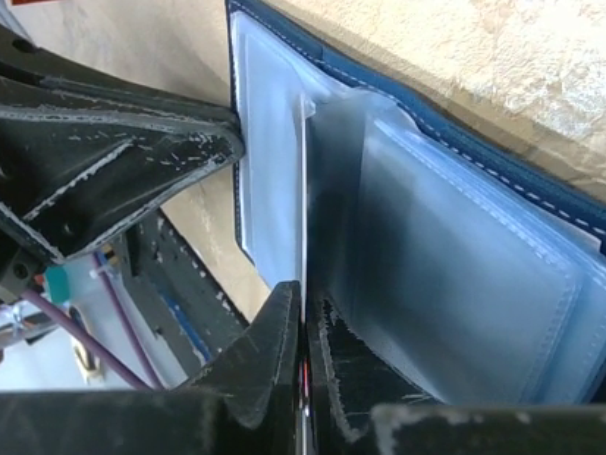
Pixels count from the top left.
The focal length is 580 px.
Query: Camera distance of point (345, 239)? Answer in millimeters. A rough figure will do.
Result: 149 mm
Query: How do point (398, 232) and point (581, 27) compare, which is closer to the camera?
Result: point (581, 27)
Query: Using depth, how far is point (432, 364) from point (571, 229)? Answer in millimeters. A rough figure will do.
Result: 51 mm
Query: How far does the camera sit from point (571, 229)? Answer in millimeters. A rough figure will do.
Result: 97 mm
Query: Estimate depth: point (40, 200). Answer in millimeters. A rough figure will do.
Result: 199 mm
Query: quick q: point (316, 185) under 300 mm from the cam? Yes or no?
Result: yes
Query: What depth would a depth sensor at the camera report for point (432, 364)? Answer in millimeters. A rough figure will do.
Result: 134 mm
